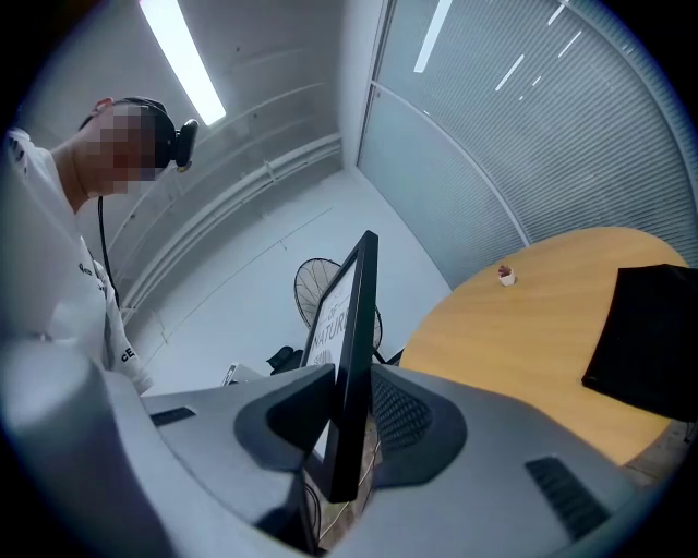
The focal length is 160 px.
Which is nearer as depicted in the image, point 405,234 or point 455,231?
point 455,231

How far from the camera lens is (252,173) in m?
1.523

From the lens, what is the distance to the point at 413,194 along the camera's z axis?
58.78 inches

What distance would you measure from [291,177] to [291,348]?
2412 mm

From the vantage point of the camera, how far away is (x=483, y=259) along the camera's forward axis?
1.201 m

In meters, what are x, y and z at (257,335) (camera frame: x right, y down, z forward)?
(-1.166, 0.681, 1.867)

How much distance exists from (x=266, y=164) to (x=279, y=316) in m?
1.797

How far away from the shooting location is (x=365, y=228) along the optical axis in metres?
2.091

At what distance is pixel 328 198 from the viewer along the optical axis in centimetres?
215.7

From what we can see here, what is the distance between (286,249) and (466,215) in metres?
1.993

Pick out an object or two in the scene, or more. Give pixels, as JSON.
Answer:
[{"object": "table", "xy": [525, 327]}]

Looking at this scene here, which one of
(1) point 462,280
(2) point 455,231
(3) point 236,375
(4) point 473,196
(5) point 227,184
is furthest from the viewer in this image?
(5) point 227,184

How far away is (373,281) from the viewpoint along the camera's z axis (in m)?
0.143

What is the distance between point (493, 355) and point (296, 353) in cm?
186.3

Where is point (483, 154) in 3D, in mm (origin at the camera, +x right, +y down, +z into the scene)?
(825, -788, 698)

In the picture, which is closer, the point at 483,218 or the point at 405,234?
the point at 483,218

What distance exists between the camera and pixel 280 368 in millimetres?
1637

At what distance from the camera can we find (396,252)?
2.004 metres
